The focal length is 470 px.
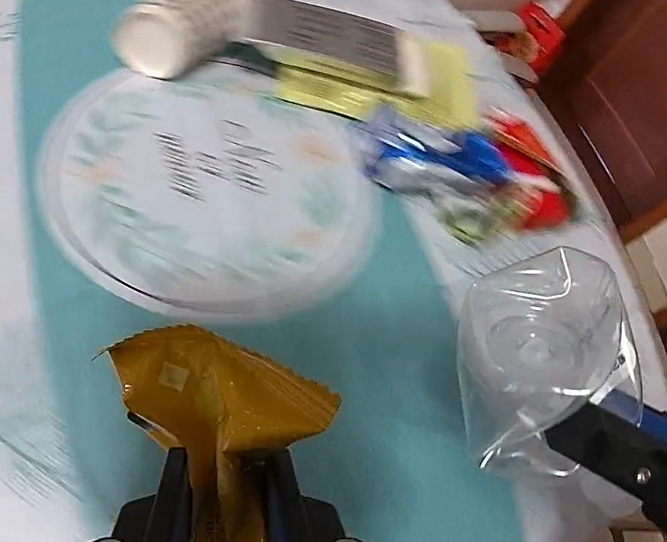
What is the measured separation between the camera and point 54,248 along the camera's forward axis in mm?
220

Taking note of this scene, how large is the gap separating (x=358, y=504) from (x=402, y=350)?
0.308ft

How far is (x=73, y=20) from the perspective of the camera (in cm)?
30.4

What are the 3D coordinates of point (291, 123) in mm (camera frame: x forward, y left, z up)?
(325, 27, 107)

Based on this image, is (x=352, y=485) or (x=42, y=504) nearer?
(x=42, y=504)

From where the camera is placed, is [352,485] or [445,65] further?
[445,65]

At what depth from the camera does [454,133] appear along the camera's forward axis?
13.22 inches

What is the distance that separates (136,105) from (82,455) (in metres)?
0.226

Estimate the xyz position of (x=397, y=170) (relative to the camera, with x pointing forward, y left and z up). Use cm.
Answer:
(31.6, -4.6, 6.9)

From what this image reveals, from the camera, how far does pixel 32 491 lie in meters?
0.166

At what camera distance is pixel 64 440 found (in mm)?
183

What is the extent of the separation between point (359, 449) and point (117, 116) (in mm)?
256

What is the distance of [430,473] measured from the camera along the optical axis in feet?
0.810

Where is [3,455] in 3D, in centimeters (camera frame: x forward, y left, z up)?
(16.7, 15.4, -8.5)

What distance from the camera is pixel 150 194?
25.7 centimetres

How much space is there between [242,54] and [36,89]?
160 millimetres

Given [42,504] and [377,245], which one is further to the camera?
[377,245]

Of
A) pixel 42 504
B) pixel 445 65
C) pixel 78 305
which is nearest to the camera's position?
pixel 42 504

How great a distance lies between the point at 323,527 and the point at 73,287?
0.622ft

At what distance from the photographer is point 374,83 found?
1.118 ft

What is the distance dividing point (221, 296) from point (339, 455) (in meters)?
0.106

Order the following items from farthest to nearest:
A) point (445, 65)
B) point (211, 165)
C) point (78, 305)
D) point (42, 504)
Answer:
point (445, 65) > point (211, 165) > point (78, 305) > point (42, 504)

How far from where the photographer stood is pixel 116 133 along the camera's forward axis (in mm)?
268
